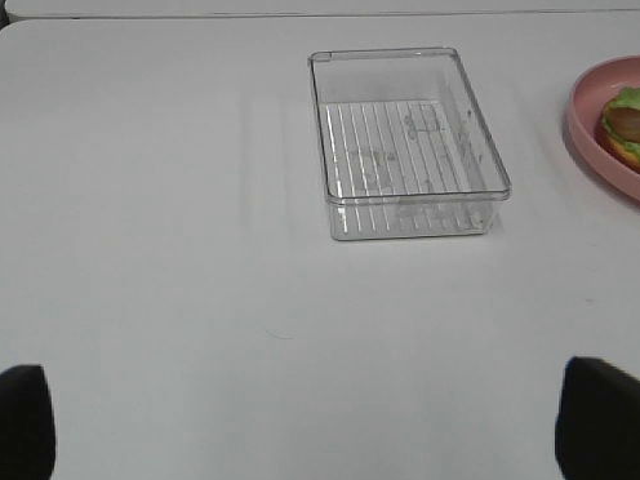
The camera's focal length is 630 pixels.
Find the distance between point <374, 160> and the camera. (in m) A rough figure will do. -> 0.55 meters.
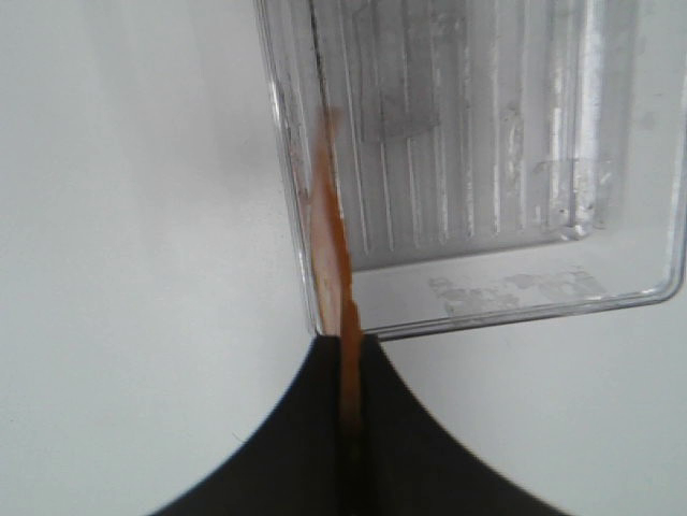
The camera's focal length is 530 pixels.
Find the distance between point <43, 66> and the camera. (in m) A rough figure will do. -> 0.20 meters.
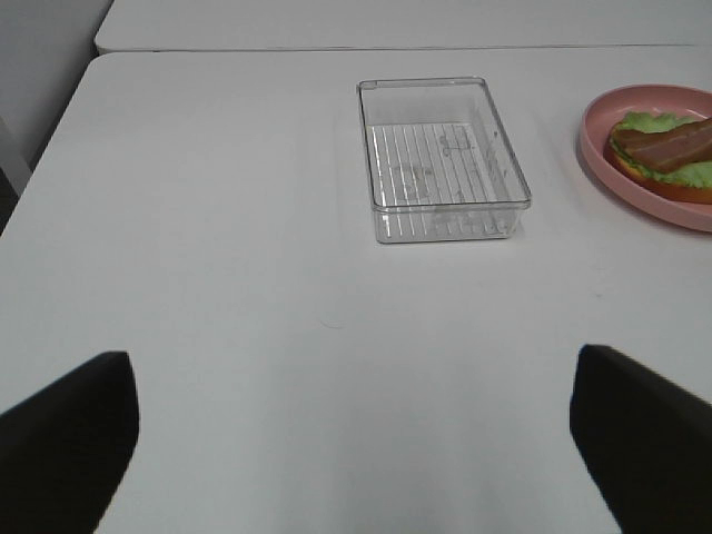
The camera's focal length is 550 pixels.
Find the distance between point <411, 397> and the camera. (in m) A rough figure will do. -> 0.38 meters.
